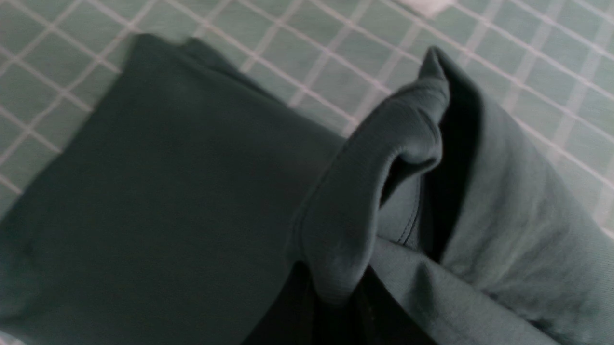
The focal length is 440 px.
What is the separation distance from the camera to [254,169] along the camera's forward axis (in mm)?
306

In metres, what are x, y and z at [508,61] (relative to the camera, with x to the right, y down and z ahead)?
(0.167, -0.092, 0.362)

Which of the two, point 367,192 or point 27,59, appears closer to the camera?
point 367,192

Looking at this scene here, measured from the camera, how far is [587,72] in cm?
36.5

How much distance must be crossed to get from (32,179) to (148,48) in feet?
0.42

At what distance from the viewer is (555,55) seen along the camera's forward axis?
368 millimetres

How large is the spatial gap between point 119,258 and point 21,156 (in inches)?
4.43

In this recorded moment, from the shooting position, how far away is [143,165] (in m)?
0.31

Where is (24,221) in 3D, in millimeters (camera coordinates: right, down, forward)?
(-187, 33, 295)

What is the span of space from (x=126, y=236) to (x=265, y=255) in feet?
0.30

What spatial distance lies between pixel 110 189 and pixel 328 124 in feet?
0.52

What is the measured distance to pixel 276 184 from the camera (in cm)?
30.2

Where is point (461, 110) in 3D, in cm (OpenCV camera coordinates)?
(8.4, -3.4, 23.8)

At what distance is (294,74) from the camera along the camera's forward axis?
34.7 cm

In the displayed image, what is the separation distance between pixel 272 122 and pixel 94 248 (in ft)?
0.48

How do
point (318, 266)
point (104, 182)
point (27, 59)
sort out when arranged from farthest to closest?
point (27, 59) → point (104, 182) → point (318, 266)

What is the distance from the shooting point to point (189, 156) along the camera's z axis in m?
0.31

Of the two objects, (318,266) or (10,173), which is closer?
(318,266)

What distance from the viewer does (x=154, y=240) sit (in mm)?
286

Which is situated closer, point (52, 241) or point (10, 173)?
point (52, 241)

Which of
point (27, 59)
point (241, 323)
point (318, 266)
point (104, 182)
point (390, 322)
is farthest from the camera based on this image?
point (27, 59)

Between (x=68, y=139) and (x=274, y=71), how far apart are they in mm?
158

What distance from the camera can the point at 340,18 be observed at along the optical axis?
0.37 metres
